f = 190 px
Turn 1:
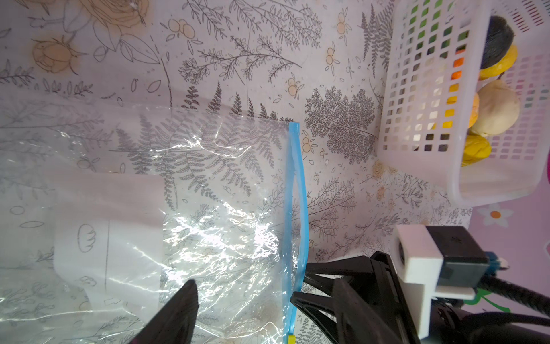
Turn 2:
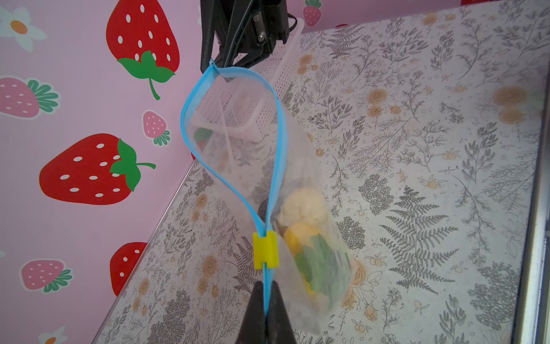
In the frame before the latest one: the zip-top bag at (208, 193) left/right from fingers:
left: 53 mm
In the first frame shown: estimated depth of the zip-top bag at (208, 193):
182 mm
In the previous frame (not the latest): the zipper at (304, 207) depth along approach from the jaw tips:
128 mm
